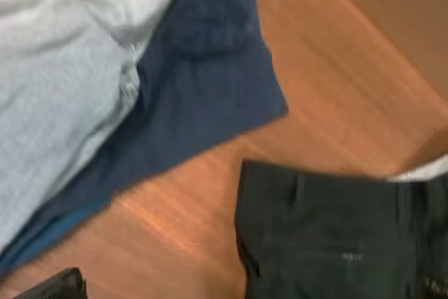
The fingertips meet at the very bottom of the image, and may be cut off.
In the pointing direction, the distance still to close between the jaws and the cloth located at (x=345, y=236) is 26.7 centimetres.
The TCP must translate sideways to align with the cloth located at (x=345, y=236), by 10.5 centimetres to the right.
